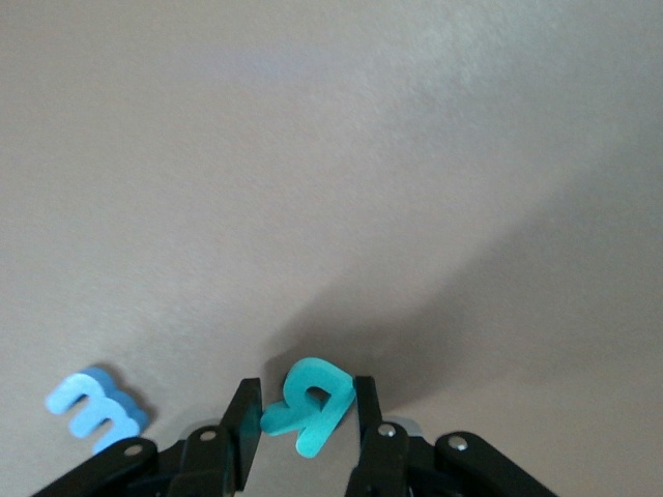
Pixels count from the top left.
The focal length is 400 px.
The teal letter @ [308, 405] is at a depth of 14.8 cm.
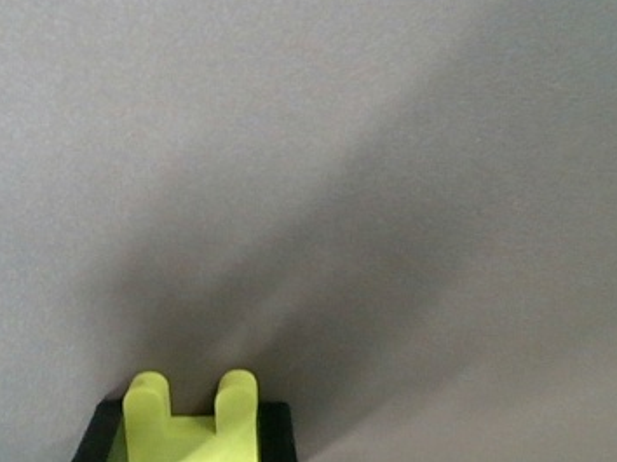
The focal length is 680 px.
The spot at pixel [276, 387] is at a depth of 15.9 cm.
